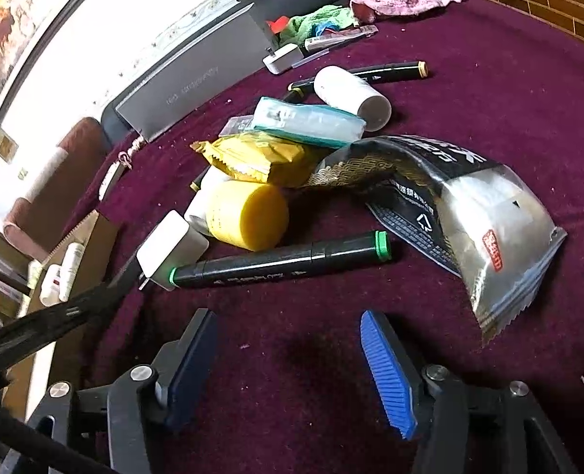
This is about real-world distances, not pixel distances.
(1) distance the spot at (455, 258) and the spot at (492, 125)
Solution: around 12.6cm
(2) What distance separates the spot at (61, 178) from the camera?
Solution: around 124.4cm
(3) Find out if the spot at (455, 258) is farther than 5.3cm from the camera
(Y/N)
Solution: Y
